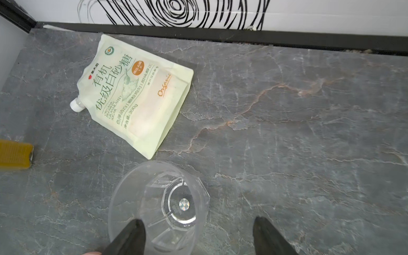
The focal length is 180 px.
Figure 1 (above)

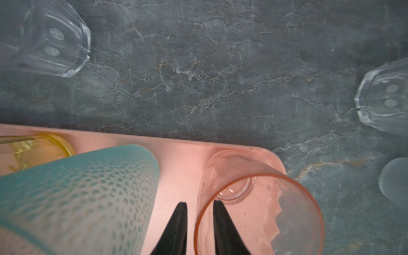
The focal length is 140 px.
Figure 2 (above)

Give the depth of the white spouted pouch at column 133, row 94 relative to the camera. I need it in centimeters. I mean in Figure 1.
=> 27.7 cm
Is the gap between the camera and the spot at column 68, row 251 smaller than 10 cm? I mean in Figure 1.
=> no
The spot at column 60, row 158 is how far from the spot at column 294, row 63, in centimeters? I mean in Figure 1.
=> 39.4 cm
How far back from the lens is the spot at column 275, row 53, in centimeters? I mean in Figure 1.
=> 24.9 cm
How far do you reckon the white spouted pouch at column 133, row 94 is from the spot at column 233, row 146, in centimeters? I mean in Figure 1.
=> 17.2 cm
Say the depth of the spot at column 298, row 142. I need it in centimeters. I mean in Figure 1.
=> 21.7 cm
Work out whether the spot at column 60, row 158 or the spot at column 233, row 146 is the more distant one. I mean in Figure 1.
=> the spot at column 60, row 158
